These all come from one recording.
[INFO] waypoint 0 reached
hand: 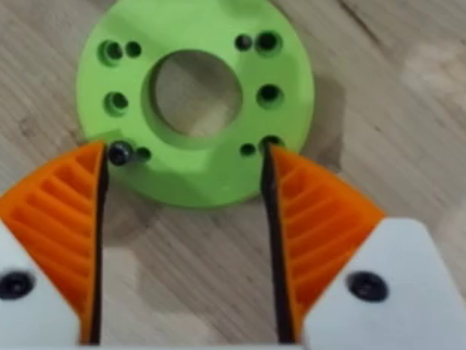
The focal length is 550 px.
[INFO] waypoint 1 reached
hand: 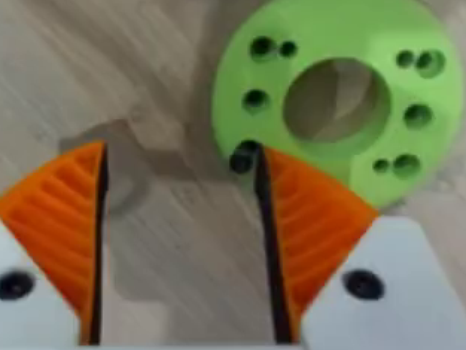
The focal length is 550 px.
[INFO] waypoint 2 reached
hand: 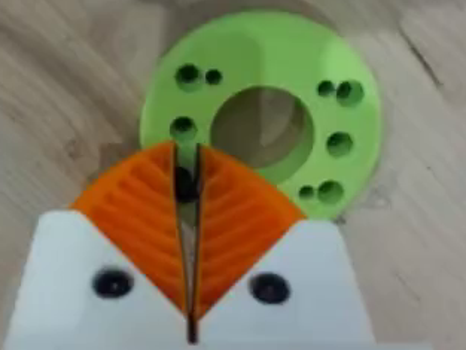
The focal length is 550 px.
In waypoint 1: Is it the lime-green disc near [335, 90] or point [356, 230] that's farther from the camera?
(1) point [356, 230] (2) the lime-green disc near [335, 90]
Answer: 2
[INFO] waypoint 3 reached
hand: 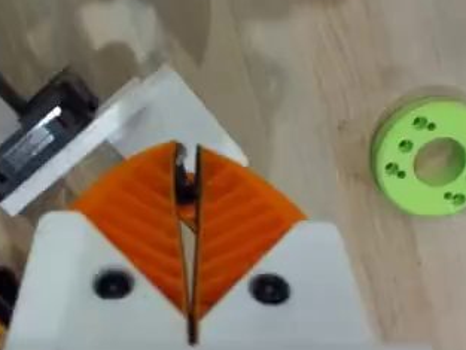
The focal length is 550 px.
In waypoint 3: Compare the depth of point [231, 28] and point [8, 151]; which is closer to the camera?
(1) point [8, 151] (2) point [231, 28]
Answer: 1
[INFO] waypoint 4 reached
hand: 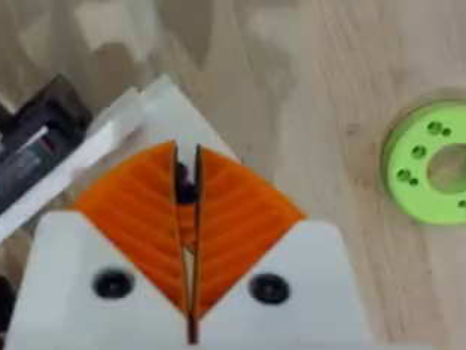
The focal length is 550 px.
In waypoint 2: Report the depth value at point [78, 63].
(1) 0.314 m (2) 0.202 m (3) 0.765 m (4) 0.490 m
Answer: 2
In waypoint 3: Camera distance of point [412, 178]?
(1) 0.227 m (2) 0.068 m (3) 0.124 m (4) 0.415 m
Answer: 4
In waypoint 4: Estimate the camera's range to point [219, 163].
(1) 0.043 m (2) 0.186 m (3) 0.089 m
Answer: 2
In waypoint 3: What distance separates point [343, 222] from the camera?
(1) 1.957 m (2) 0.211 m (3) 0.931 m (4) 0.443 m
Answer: 4
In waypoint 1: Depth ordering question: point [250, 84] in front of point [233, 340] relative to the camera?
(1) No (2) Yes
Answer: 2
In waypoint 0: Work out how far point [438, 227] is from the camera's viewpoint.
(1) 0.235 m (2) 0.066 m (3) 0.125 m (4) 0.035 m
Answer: 1
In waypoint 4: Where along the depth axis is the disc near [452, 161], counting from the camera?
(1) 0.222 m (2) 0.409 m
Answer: 2
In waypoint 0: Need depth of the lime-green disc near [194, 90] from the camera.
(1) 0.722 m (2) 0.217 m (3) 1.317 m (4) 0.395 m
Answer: 2
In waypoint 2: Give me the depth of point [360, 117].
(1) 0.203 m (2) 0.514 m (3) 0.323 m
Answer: 1
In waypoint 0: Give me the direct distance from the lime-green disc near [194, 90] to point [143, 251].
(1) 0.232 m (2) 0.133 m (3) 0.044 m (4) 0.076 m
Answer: 4
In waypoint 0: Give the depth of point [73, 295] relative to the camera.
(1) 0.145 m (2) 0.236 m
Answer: 1
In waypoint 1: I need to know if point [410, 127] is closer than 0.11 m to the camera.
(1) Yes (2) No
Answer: 2
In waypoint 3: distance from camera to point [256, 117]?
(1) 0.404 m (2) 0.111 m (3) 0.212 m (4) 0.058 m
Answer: 1
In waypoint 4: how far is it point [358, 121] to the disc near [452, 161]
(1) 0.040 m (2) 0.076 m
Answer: 2
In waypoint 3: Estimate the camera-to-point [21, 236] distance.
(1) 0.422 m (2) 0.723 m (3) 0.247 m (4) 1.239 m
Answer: 1
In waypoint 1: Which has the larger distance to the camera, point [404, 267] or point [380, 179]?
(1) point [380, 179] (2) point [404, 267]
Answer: 1
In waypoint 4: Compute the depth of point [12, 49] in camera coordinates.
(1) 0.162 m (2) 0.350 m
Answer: 2
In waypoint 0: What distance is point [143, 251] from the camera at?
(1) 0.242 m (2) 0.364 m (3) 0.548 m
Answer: 1
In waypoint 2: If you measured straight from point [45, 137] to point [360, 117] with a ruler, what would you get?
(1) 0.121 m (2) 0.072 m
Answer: 1
